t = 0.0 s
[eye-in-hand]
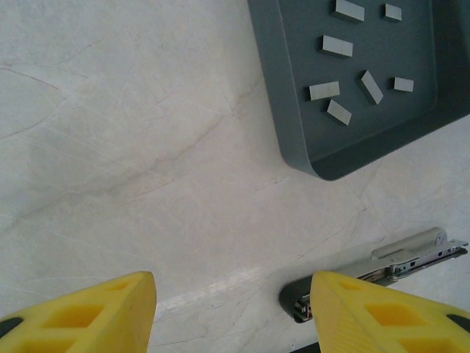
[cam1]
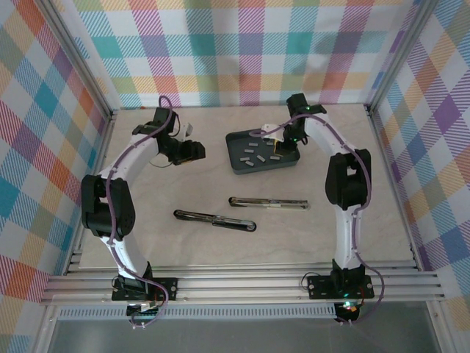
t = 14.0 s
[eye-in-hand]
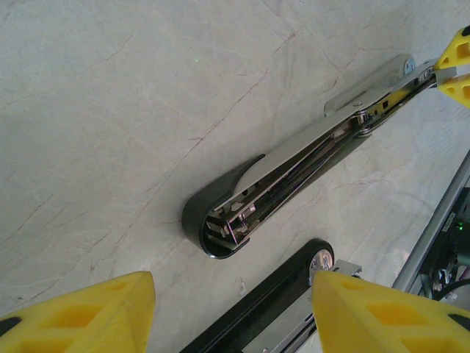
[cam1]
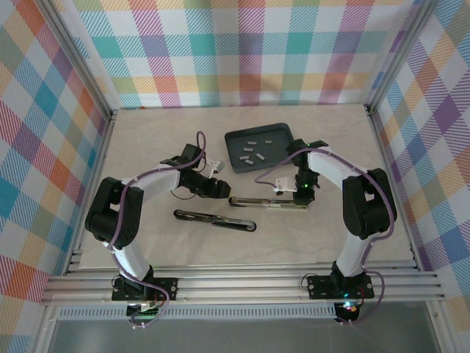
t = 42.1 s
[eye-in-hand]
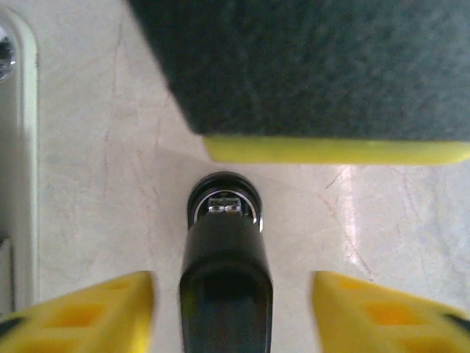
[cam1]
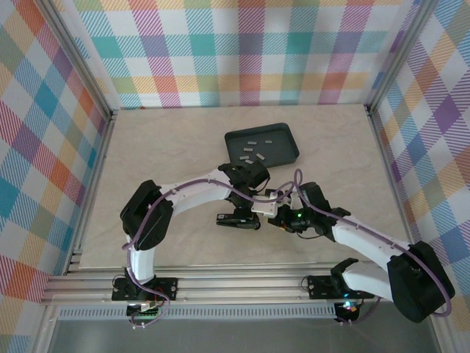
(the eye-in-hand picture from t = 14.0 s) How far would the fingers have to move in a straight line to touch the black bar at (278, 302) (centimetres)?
10.0 cm

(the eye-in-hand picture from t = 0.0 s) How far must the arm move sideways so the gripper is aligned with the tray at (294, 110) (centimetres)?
4.5 cm right

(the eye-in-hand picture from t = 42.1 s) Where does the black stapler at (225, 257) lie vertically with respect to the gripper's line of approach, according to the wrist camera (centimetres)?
1.8 cm up

